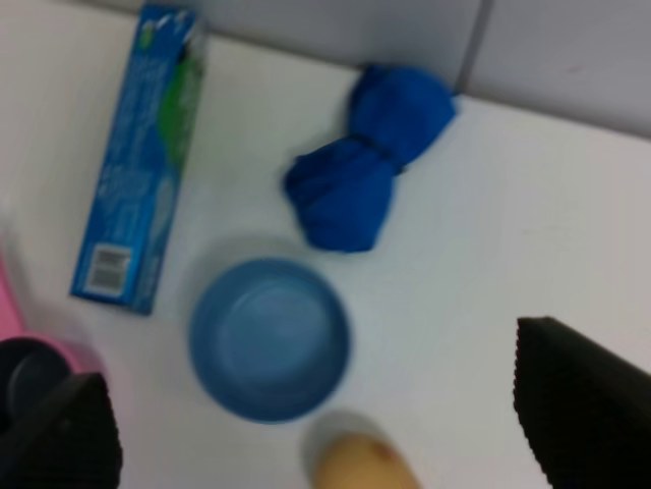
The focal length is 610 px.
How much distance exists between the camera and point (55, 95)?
515mm

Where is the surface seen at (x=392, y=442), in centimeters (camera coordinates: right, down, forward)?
(4.7, 13.1, 41.7)

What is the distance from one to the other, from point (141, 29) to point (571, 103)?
331 millimetres

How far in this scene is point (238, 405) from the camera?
1.398 feet

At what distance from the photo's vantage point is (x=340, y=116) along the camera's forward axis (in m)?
0.487

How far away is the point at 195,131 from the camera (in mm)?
499

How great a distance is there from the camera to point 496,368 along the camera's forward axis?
421 mm

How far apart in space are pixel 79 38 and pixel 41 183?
0.430ft

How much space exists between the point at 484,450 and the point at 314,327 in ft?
0.460

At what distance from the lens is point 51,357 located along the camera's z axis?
0.465 metres

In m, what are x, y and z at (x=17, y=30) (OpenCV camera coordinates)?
(-0.265, -0.189, 0.536)

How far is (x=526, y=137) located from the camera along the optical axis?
18.27 inches

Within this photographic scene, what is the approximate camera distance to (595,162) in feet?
1.481

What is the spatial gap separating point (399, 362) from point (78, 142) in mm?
310

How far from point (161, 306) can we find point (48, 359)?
9.3 centimetres

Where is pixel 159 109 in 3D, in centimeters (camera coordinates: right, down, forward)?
(-12.0, -10.1, 45.0)

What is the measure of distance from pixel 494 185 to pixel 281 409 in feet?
0.736

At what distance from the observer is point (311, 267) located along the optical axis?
0.458 metres
